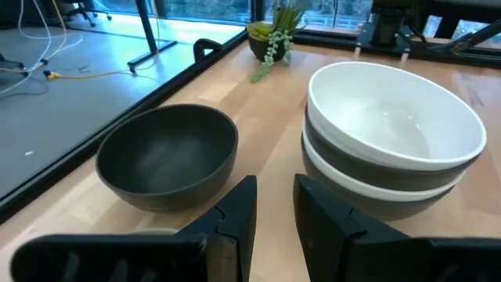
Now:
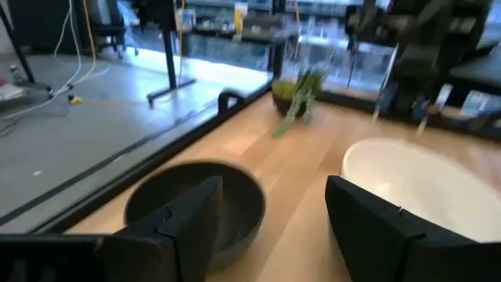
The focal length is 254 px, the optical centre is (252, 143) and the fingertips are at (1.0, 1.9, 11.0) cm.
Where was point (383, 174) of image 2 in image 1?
[356, 97]
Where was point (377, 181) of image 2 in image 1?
[348, 106]
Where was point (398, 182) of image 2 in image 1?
[369, 104]
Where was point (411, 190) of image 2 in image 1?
[382, 111]
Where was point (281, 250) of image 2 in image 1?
[260, 182]
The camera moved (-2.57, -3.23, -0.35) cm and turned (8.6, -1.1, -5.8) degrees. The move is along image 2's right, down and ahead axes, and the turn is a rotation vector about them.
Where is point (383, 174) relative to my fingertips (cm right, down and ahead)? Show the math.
Match in image 1: (356, 97)
Lens distortion: small
With the camera's turn undone = (356, 97) rotated by (-8.6, 1.1, 5.8) degrees = (363, 146)
Shift in y = 146 - 174 = -28 px
Pixels from centre = 146 - 143 = 3 px
Depth = (focal length × move down - pixels from centre × move ahead) / shift = (254 × (-3.23) - 3 × (-0.35)) / (-28) = (-820.42 - (-1.05)) / (-28) = -819.37 / (-28) = 29.3 cm
Right of the camera = (x - centre x) × depth / focal length = (383 - 252) × 29.3 / 254 = 15.1 cm
Down from the camera = (y - centre y) × depth / focal length = (174 - 143) × 29.3 / 254 = 3.6 cm
From the fingertips = (right, down, depth) - fingertips = (15.1, 3.6, 29.3) - (1.0, 1.9, 11.0) = (14.1, 1.7, 18.3) cm
Would closing now pinch that exact spot? no
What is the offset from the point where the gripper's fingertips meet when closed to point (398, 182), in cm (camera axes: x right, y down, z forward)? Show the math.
Match in image 1: (369, 104)
Lens distortion: small
With the camera's turn undone = (369, 104) rotated by (-8.6, 1.1, 5.8) degrees = (375, 154)
Shift in y = 154 - 182 = -28 px
Pixels from centre = 154 - 143 = 11 px
Depth = (focal length × move down - pixels from centre × move ahead) / shift = (254 × (-3.23) - 11 × (-0.35)) / (-28) = (-820.42 - (-3.85)) / (-28) = -816.57 / (-28) = 29.2 cm
Right of the camera = (x - centre x) × depth / focal length = (398 - 252) × 29.2 / 254 = 16.8 cm
Down from the camera = (y - centre y) × depth / focal length = (182 - 143) × 29.2 / 254 = 4.5 cm
From the fingertips = (right, down, depth) - fingertips = (16.8, 4.5, 29.2) - (1.0, 1.9, 11.0) = (15.8, 2.6, 18.2) cm
Would closing now pinch that exact spot? no
